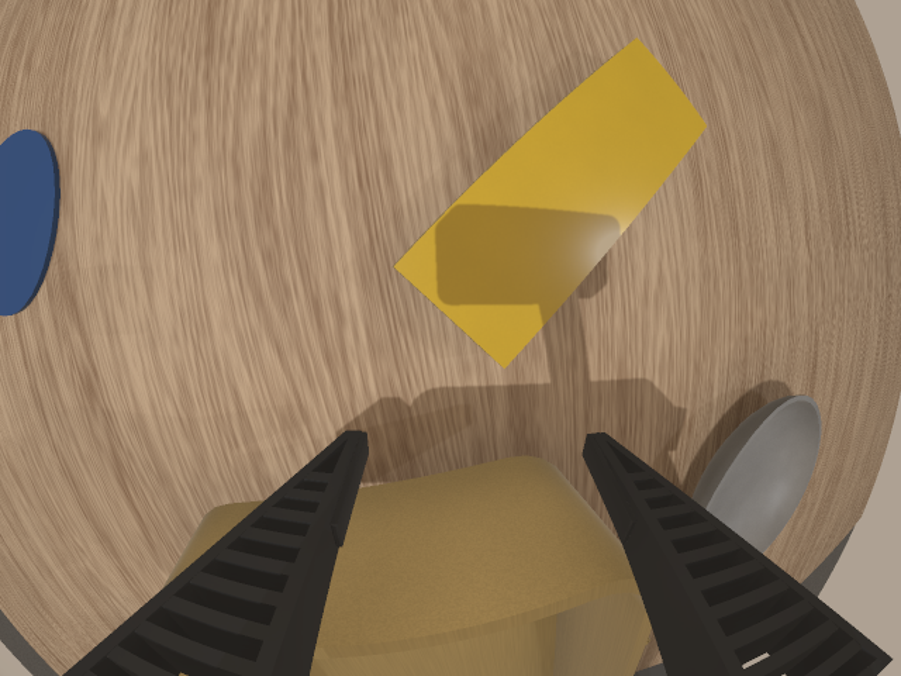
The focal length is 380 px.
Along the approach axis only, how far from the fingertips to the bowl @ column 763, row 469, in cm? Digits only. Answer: 5.6
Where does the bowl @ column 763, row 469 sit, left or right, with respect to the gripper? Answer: right
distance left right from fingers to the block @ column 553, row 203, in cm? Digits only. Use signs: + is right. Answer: 2.4
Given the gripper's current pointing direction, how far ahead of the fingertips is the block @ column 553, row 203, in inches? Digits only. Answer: 1.1
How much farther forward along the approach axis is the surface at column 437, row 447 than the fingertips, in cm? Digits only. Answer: 3.1
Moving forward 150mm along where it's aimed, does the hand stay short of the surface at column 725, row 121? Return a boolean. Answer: false
